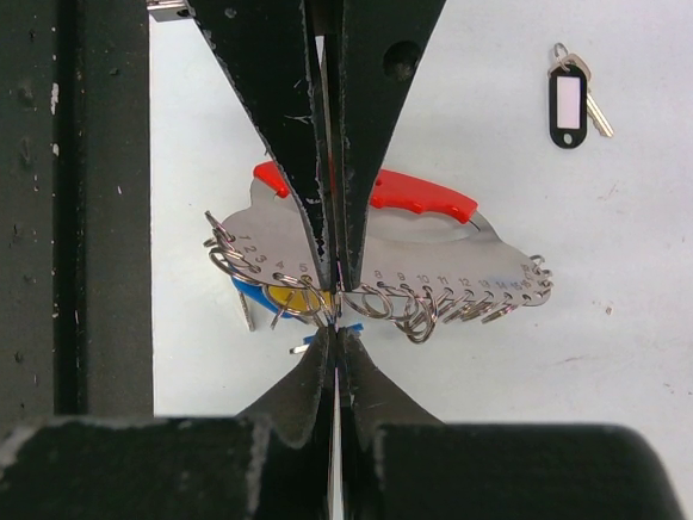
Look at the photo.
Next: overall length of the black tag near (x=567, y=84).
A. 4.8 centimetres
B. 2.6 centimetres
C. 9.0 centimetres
A
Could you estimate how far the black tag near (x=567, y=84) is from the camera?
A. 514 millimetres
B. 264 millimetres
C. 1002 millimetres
B
